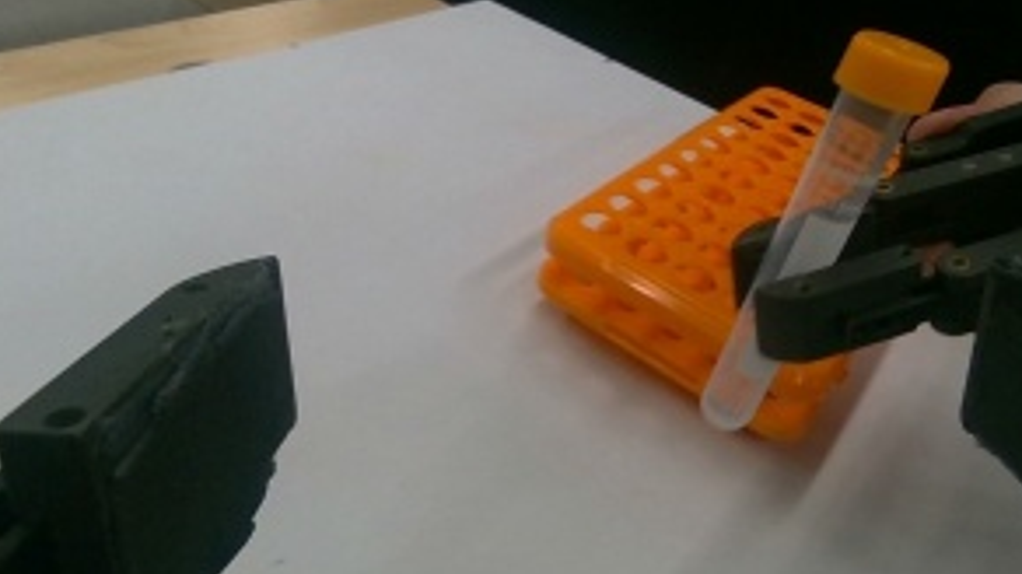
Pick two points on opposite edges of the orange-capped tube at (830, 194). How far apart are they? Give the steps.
Real size ≈ 11.1 cm
Endpoints: (715, 425), (908, 40)
Size in pixels = √((908 - 715)² + (425 - 40)²) = 431 px
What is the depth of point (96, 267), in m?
0.303
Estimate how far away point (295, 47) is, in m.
0.489
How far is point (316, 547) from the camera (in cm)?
23.2
